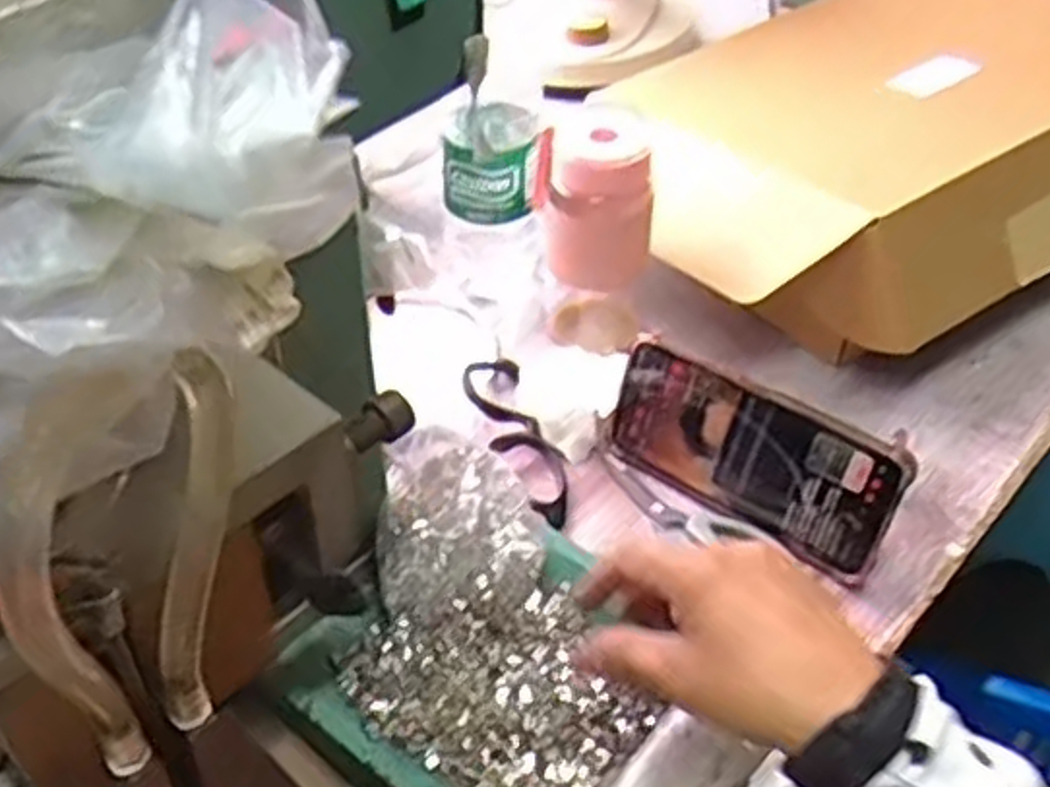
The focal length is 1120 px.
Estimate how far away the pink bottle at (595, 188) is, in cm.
69.9
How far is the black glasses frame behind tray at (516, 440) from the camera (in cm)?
68.4
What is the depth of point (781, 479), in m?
0.61
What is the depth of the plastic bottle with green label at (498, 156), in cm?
74.9
